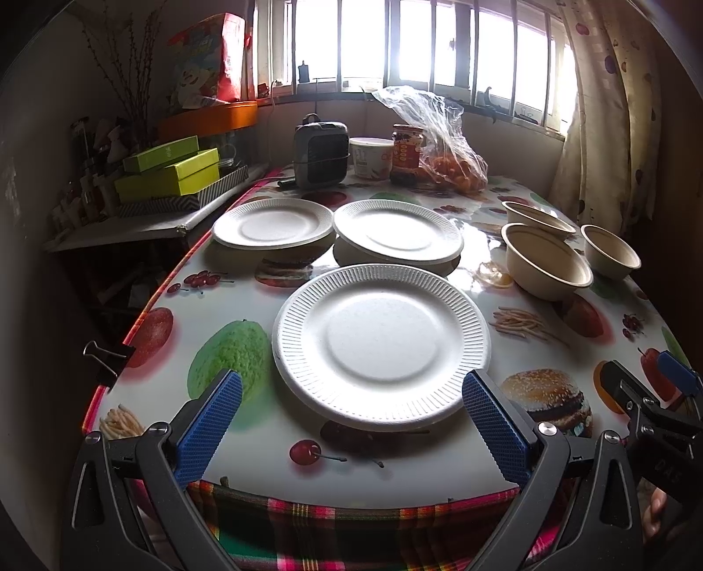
Q1. How far is the spot at (x=161, y=217) from where the picture was taken?
A1. 45.9 centimetres

Q2. Report the depth value at the spot at (x=214, y=486).
A2. 12.0 centimetres

Q3. From the spot at (x=198, y=169), how far is the spot at (x=548, y=319)?
A3. 66.7 centimetres

Q4. In this image, is the spot at (x=204, y=349) over 13 centimetres away from the camera?
A4. yes

Q5. Roughly how much farther back than the spot at (x=190, y=347) is the spot at (x=198, y=169)?
A5. 27.4 centimetres

